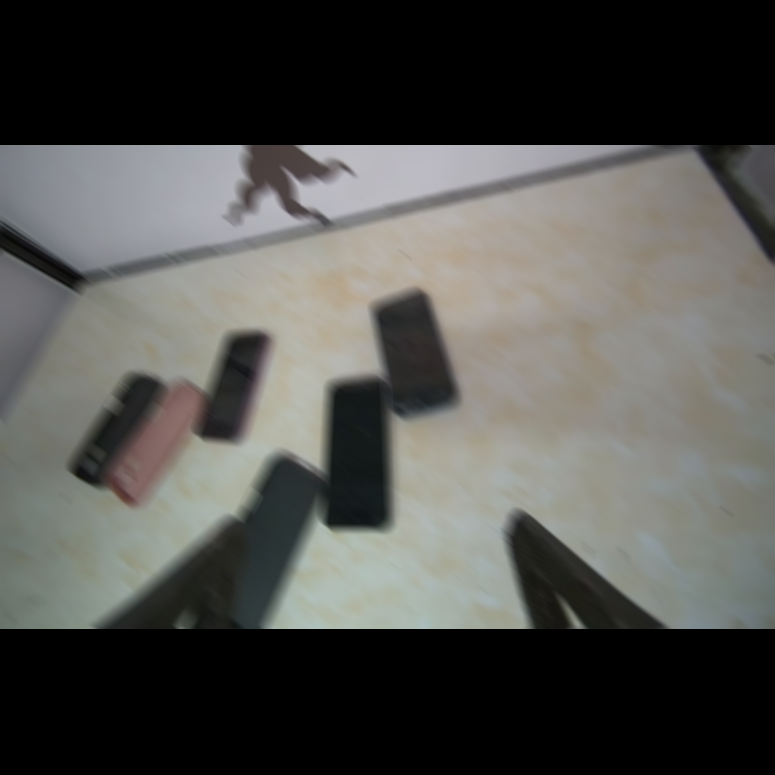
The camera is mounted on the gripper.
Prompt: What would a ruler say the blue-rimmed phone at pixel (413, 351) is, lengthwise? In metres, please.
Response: 0.145 m

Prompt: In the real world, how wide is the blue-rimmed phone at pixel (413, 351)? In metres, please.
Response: 0.070 m

